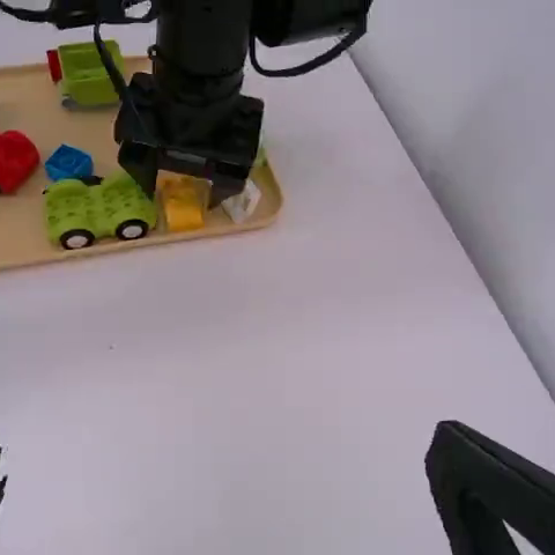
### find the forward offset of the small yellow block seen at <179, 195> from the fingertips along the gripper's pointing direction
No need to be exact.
Approx. 34 cm

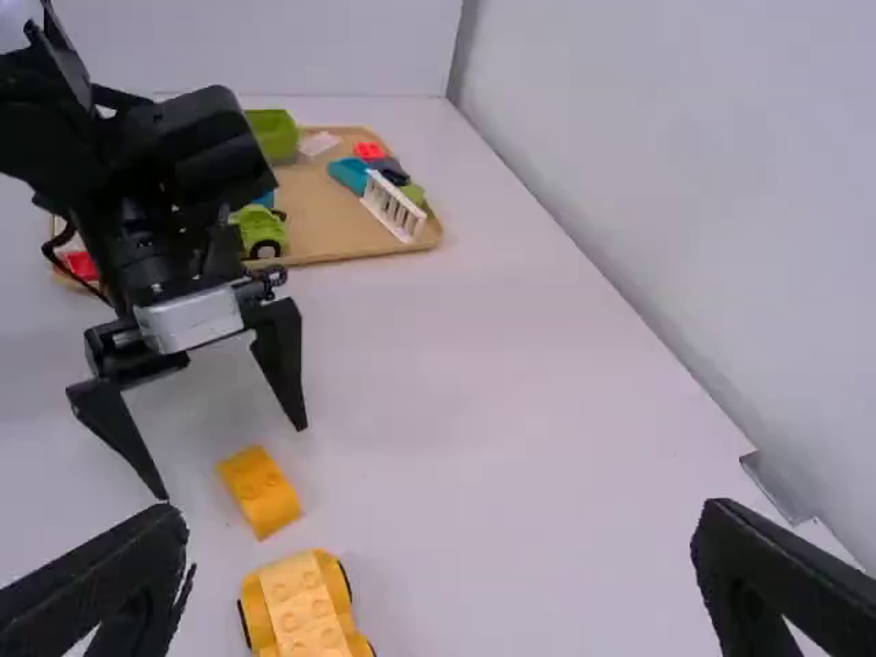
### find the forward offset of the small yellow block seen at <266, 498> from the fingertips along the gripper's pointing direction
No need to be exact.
Approx. 19 cm

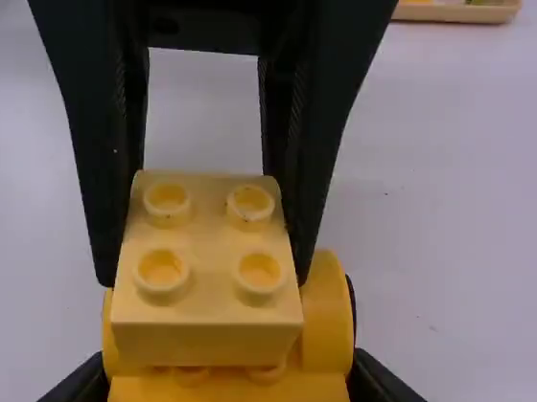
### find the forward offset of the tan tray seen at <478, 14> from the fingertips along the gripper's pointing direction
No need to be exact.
Approx. 31 cm

